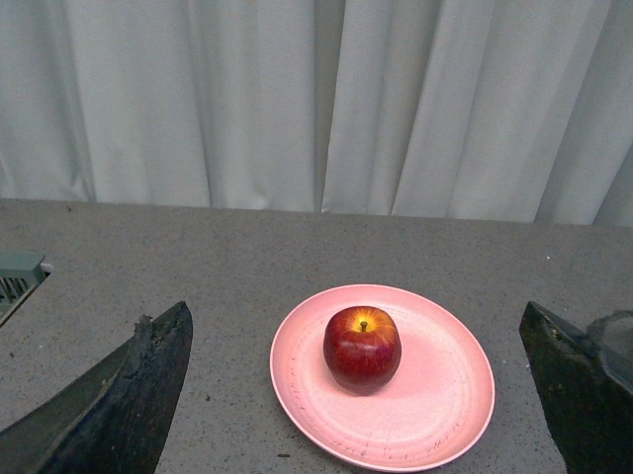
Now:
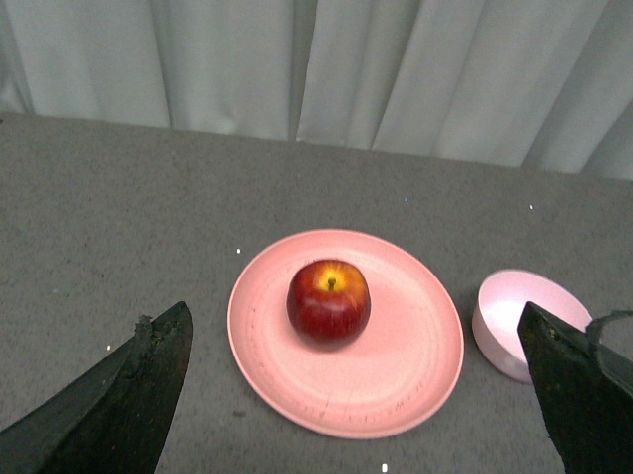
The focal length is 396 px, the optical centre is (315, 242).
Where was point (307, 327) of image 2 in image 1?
[343, 367]
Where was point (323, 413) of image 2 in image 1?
[364, 452]
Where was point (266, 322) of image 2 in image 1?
[305, 369]
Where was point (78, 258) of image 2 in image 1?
[134, 319]
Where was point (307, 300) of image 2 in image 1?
[341, 342]
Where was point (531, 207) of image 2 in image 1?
[548, 257]
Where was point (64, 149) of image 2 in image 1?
[121, 229]
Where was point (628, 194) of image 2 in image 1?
out of view
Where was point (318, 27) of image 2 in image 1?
[337, 114]
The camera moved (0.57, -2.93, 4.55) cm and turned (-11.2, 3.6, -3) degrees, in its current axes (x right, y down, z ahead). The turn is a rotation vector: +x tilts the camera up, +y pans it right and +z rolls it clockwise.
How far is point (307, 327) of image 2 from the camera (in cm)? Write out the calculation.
Match in image 1: (343, 367)
Lens distortion: small
Without the rotation = (343, 367) rotated by (11.2, -3.6, 3) degrees = (313, 286)
Disparity in y = 286 - 327 = -41 px
Pixels from centre = 286 - 242 = 44 px
Depth = (focal length × move down - pixels from centre × move ahead) / disparity = (396 × (-2.93) - 44 × 4.55) / (-41) = (-1160.28 - 200.2) / (-41) = -1360.48 / (-41) = 33.2 cm
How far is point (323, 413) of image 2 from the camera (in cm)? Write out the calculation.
Match in image 1: (364, 452)
Lens distortion: small
Without the rotation = (364, 452) rotated by (11.2, -3.6, 3) degrees = (328, 362)
Disparity in y = 362 - 413 = -51 px
Pixels from centre = 362 - 242 = 120 px
Depth = (focal length × move down - pixels from centre × move ahead) / disparity = (396 × (-2.93) - 120 × 4.55) / (-51) = (-1160.28 - 546) / (-51) = -1706.28 / (-51) = 33.5 cm
